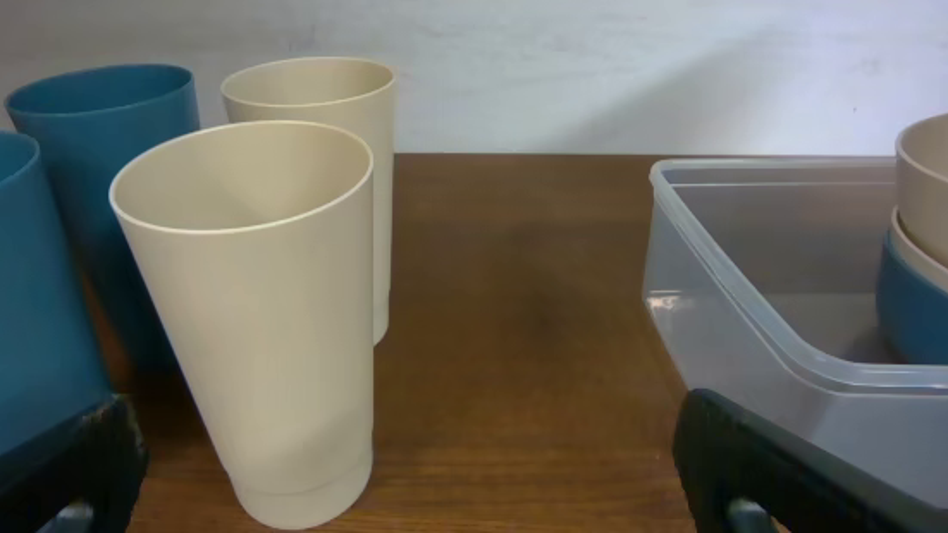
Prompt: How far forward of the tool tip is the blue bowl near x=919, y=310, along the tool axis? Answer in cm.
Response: approximately 17.7 cm

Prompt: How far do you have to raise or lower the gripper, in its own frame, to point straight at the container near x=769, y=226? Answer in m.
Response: down 0.092 m

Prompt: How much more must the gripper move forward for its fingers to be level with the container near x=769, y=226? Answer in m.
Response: approximately 0.264 m

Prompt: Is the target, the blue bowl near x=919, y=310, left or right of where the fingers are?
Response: right

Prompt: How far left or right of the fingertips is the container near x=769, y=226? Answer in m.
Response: right 0.238 m

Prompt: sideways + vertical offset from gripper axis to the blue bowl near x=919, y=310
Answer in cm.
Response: right 27.2 cm / down 10.0 cm

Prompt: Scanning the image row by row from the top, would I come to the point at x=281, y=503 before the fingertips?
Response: no

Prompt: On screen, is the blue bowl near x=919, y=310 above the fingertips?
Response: yes

